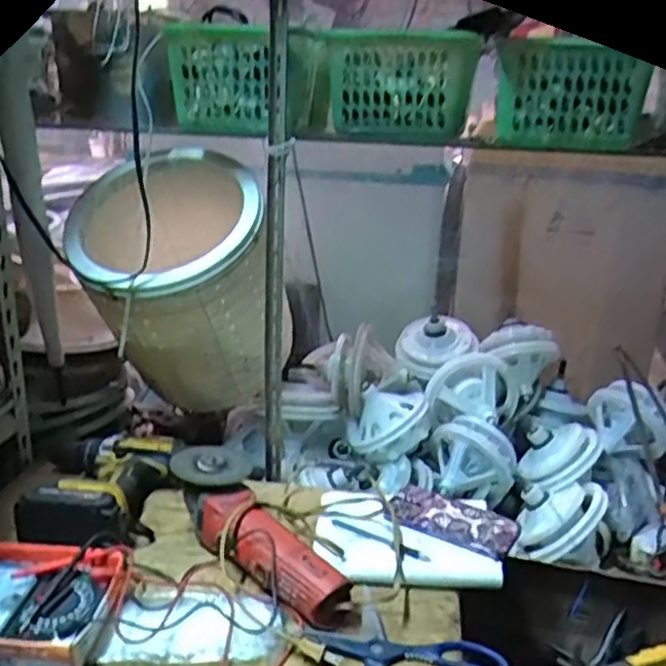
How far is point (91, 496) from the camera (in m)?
0.86
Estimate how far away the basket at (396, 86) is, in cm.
96.1
